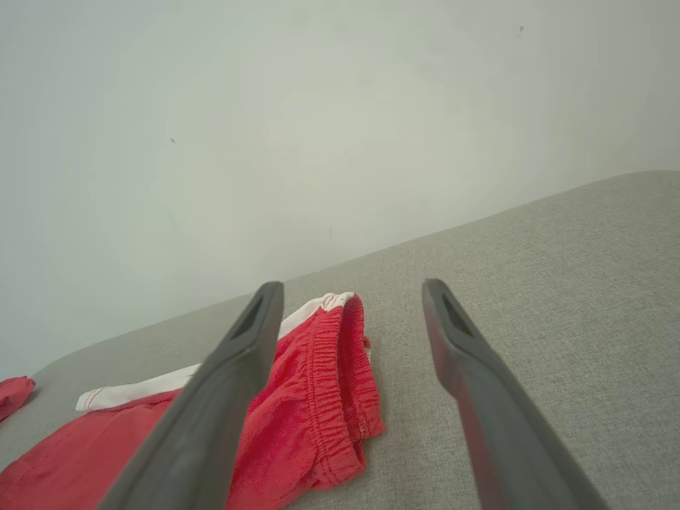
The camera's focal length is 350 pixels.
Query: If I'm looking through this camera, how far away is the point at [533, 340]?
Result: The camera is 22.9 cm from the point at [533, 340].
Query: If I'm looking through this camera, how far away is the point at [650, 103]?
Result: The camera is 50.8 cm from the point at [650, 103].
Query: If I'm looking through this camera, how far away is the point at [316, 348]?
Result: The camera is 20.9 cm from the point at [316, 348].
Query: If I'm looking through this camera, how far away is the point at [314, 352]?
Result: The camera is 20.6 cm from the point at [314, 352].
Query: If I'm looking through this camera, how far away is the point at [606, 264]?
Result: The camera is 26.8 cm from the point at [606, 264].
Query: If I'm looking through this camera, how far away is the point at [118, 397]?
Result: The camera is 33.8 cm from the point at [118, 397].
